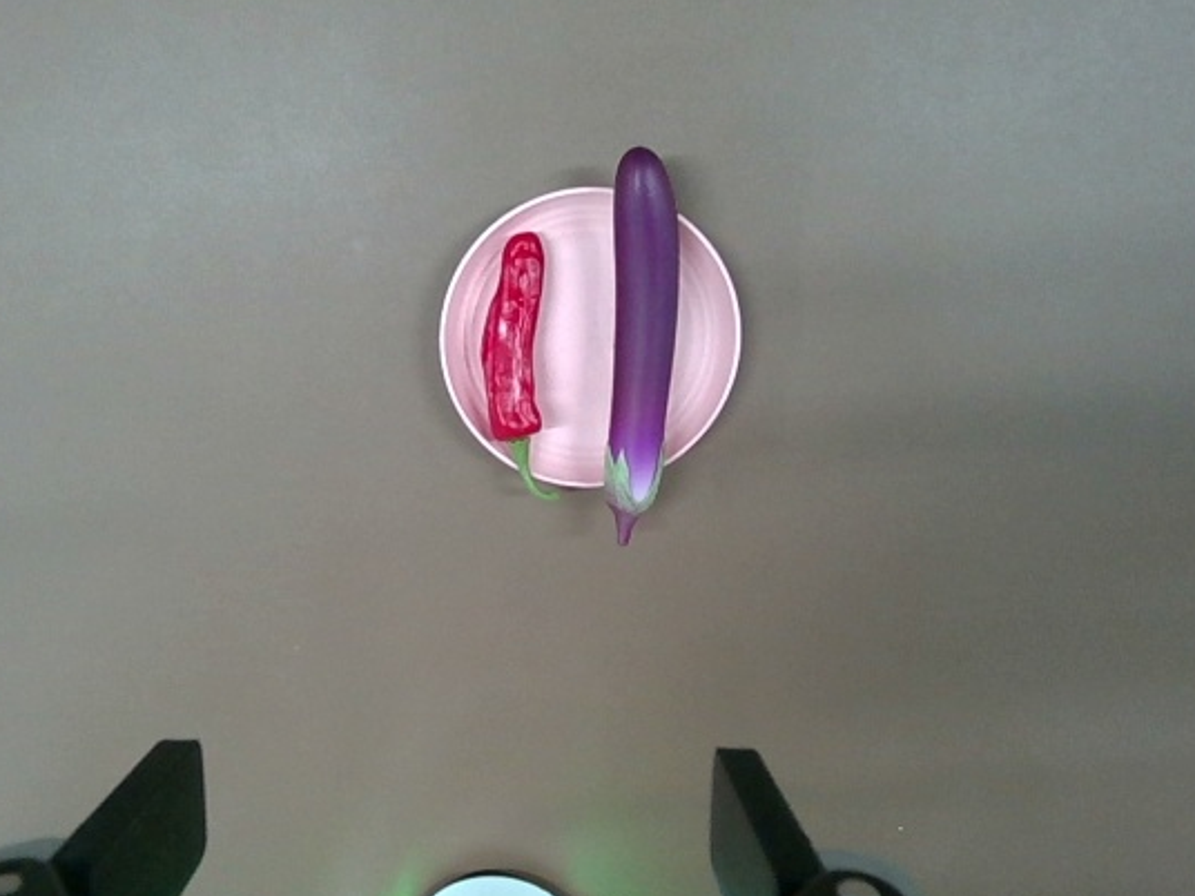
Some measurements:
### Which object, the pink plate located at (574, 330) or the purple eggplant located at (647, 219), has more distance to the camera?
pink plate

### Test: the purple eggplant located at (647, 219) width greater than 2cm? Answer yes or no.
yes

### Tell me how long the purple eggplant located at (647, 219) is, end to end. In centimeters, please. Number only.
23.0

